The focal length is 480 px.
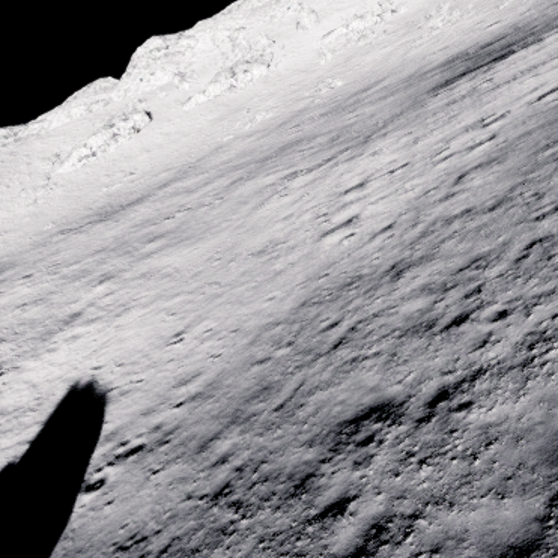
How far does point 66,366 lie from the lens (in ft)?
72.6

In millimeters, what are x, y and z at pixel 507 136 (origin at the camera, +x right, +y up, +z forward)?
(7552, 4702, 15143)

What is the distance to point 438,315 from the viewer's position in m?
9.67

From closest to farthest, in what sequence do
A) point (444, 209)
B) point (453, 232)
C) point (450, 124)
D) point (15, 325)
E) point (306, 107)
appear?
point (453, 232) → point (444, 209) → point (450, 124) → point (15, 325) → point (306, 107)

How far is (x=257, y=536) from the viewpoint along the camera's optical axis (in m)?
7.89

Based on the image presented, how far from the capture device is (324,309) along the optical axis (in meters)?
13.7

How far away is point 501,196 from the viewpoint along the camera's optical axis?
1209 centimetres

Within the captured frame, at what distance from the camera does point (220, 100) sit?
59.9 metres

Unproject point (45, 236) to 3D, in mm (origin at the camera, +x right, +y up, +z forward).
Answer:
(-20143, 3592, 46275)

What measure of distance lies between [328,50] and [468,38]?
63.8ft

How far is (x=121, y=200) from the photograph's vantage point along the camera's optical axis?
47.1 meters

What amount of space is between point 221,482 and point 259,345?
5066 mm

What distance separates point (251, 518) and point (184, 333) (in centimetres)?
1095

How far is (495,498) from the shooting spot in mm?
5480

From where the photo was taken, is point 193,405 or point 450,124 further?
point 450,124

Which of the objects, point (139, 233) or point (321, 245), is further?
point (139, 233)

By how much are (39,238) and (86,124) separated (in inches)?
1043

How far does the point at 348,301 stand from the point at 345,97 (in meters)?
36.2

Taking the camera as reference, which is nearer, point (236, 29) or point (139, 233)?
point (139, 233)

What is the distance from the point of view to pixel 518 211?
10894 mm

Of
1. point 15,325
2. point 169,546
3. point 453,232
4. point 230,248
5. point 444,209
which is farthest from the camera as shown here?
point 15,325

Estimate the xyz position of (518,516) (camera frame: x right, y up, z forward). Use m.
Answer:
(2.76, -2.74, 5.09)

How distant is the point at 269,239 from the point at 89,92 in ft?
222
